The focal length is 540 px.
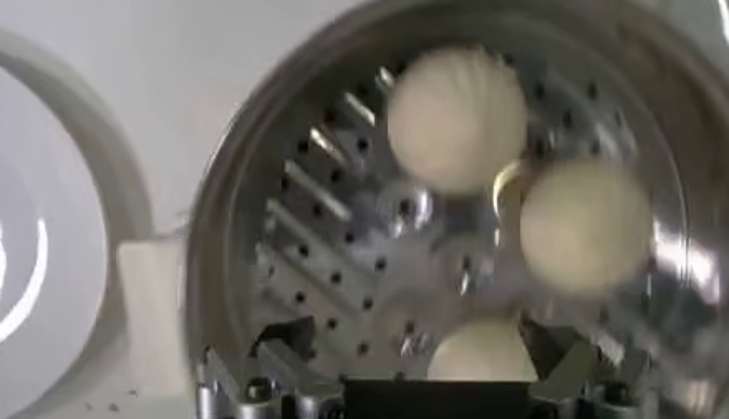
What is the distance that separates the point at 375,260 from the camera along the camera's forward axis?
0.321 metres

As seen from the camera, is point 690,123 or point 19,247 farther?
point 19,247

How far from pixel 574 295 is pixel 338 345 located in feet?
0.482

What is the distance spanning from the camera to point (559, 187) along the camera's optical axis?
293mm

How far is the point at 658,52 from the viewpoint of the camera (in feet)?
0.820

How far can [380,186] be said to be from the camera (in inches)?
12.36

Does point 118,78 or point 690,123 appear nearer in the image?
point 690,123

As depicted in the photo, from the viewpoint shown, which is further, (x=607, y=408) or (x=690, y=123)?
(x=690, y=123)

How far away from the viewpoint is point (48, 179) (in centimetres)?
43.6

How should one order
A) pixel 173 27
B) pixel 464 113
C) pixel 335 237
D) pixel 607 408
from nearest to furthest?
pixel 607 408, pixel 464 113, pixel 335 237, pixel 173 27

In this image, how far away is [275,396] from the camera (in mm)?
151

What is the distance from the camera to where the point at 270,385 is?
0.156 meters

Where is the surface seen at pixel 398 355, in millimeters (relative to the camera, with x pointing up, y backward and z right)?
(-88, -329, 21)

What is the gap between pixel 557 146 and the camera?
0.316 meters

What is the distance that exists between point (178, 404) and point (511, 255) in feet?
1.075

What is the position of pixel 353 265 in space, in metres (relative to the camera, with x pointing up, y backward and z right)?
(-0.033, -0.321, -0.006)

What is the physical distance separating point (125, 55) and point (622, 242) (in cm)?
38.5

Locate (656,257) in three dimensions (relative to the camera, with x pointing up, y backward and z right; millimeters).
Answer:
(-30, -328, 183)

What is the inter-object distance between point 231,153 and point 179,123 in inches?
9.06

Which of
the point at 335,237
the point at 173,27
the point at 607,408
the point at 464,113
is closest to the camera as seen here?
the point at 607,408

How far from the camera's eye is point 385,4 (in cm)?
23.3

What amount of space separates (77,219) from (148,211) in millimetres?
52

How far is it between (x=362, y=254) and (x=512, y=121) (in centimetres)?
11.5
